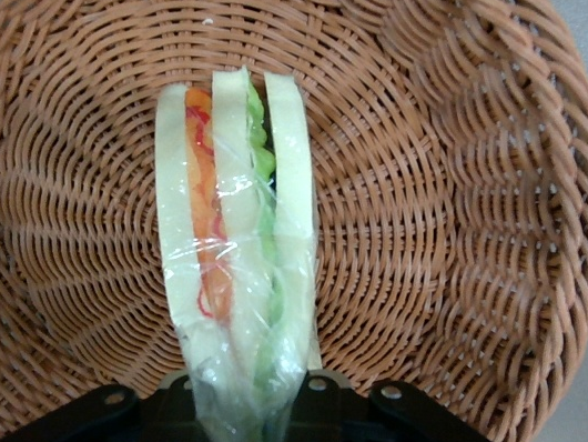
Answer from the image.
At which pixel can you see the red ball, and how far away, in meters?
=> I can't answer that: there isn't a red ball in the photo.
how far away is the surface at (180, 147) from the camera in this shot
=> 0.134 m
